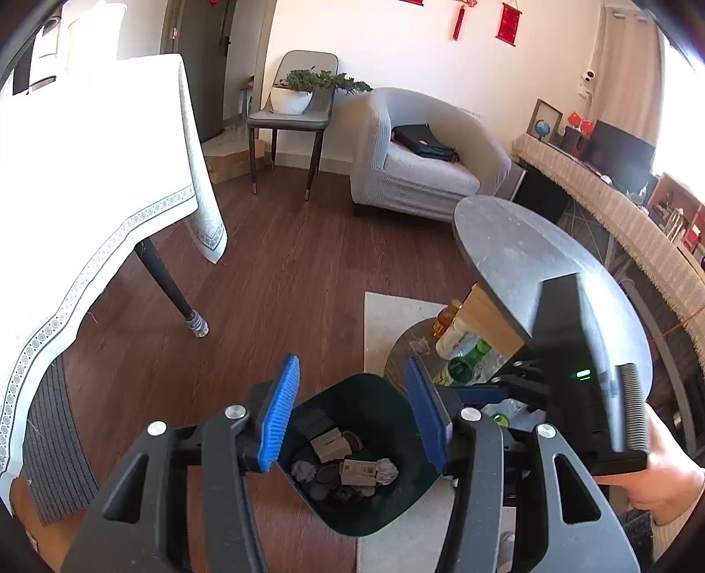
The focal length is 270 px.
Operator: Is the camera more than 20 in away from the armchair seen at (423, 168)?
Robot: Yes.
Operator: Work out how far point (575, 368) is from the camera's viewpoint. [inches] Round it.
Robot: Close to 3 in.
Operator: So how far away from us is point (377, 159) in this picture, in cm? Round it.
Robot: About 105 cm from the camera.
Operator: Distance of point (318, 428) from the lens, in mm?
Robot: Somewhere near 557 mm.
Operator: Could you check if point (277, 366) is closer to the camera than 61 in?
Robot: Yes.
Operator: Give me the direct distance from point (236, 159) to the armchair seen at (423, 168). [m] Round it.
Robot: approx 1.17 m
